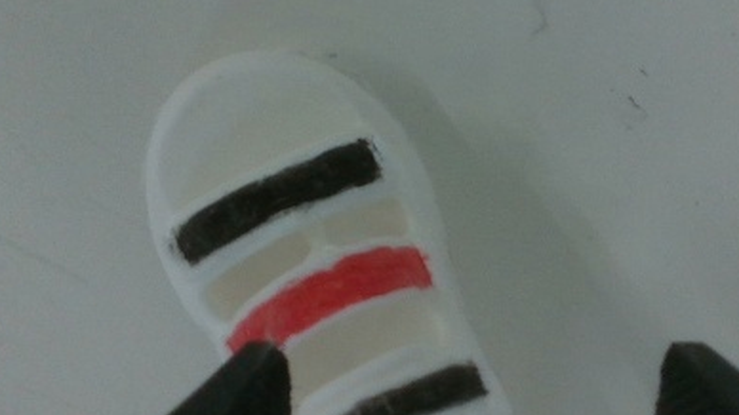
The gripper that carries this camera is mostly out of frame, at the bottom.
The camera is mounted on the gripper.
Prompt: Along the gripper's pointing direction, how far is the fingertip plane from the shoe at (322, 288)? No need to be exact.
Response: About 5 centimeters, forward only.

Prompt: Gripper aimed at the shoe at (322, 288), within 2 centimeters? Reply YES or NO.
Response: NO

